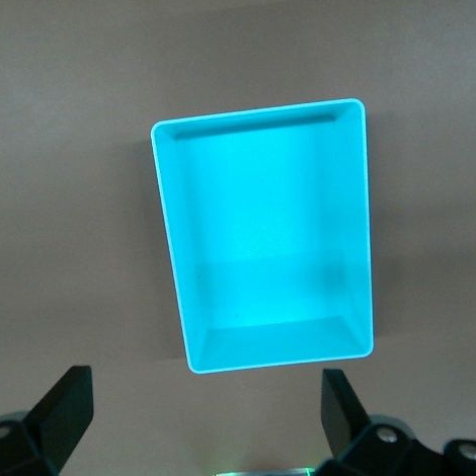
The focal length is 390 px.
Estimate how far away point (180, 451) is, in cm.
64.5
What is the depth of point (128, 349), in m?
0.60
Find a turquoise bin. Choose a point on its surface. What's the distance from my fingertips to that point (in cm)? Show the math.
Where the fingertips would meet: at (210, 377), depth ≈ 16.4 cm
Turquoise bin: at (264, 189), depth ≈ 54.5 cm
Ahead = object depth - fingertip depth = 54.5 - 16.4 = 38.1 cm
Right of the fingertips ≈ 5.0 cm
Down from the fingertips ≈ -12.2 cm
Distance = sqrt(ahead^2 + right^2 + down^2) = sqrt(38.1^2 + 5.0^2 + (-12.2)^2) = 40.3 cm
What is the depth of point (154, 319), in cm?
59.4
